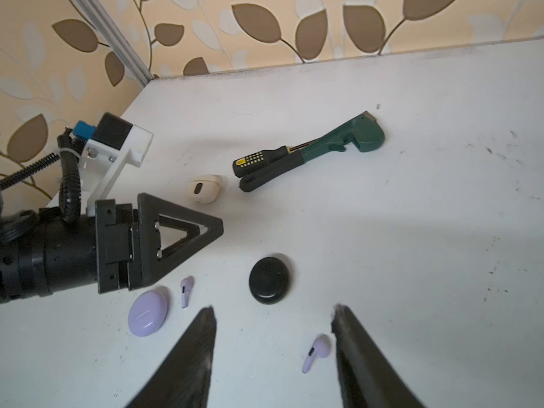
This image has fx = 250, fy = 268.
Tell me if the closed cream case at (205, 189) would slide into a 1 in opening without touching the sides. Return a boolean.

false

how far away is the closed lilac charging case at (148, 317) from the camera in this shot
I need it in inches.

12.0

